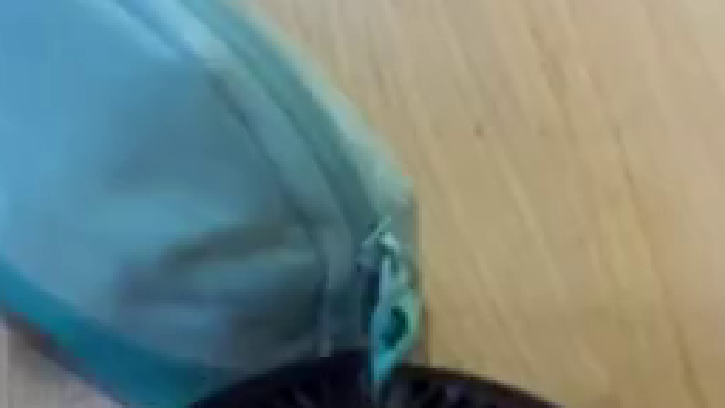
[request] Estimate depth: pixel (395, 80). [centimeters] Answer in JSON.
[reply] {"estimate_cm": 28.6}
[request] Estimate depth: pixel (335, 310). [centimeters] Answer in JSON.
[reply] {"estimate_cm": 20.2}
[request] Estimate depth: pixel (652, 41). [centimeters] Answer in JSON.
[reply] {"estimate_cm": 29.6}
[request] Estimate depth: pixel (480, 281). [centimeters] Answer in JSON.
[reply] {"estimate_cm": 25.3}
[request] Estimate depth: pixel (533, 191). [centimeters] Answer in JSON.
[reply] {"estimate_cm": 26.8}
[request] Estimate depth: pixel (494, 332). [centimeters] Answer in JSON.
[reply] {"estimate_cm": 24.6}
